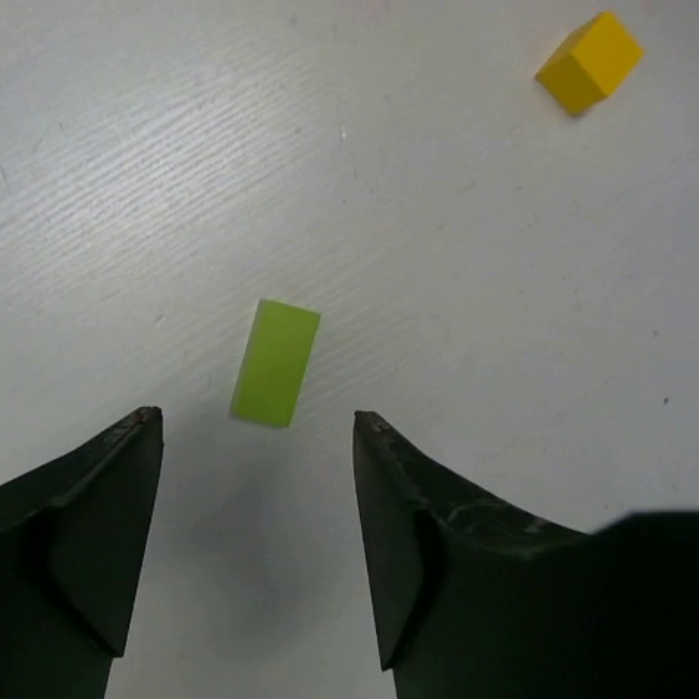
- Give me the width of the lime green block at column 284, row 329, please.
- 0.026 meters
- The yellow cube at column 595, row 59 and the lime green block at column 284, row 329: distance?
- 0.169 meters
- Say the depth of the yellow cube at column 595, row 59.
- 0.233 meters
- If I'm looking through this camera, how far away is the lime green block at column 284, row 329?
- 0.238 meters
